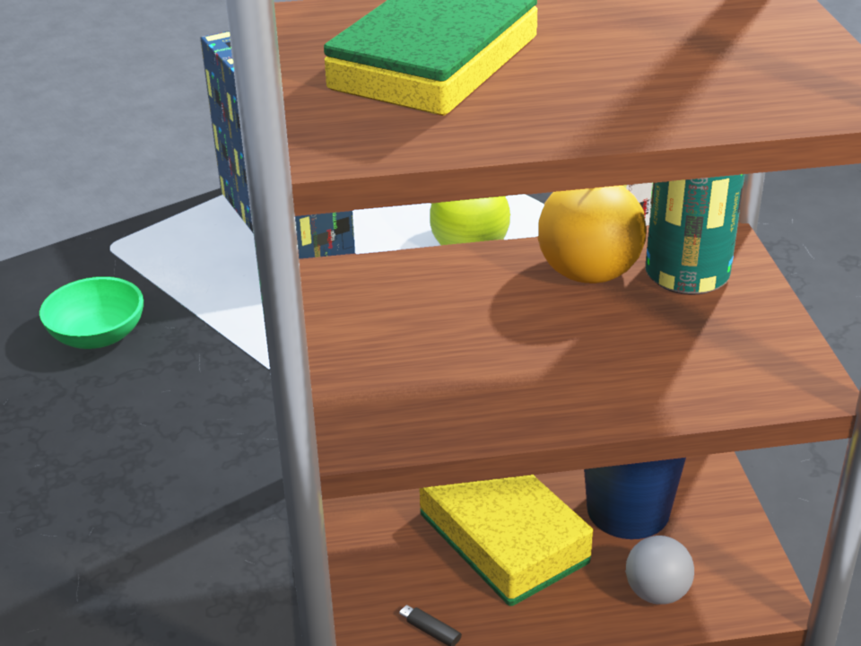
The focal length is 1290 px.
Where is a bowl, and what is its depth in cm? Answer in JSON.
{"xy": [92, 312], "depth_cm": 111.5}
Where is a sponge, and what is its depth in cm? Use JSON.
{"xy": [427, 50], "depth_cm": 62.0}
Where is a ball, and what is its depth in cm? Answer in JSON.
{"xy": [659, 570], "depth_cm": 79.7}
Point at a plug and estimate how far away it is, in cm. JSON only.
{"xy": [430, 625], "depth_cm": 80.4}
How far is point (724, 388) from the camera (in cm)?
72.2
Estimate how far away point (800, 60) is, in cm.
65.8
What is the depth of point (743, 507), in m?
0.892
